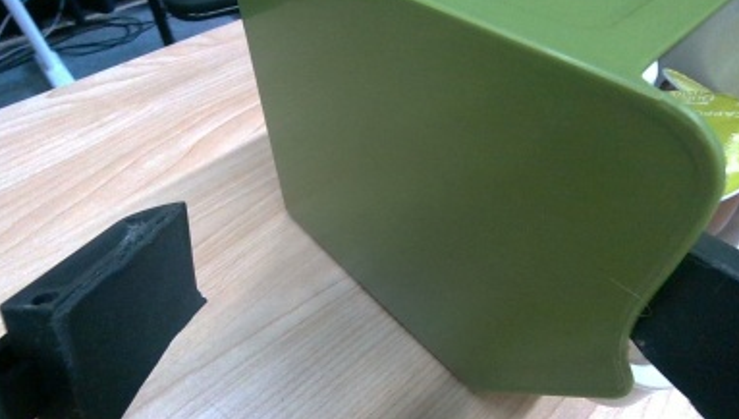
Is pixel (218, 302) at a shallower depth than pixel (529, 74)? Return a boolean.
False

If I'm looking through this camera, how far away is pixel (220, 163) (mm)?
Approx. 239 mm

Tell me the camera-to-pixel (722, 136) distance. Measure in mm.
Approx. 109 mm

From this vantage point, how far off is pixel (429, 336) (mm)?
Approx. 156 mm

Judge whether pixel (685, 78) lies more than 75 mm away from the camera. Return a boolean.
True

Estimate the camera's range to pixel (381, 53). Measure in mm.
Approx. 96 mm

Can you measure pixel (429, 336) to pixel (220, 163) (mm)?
Approx. 155 mm

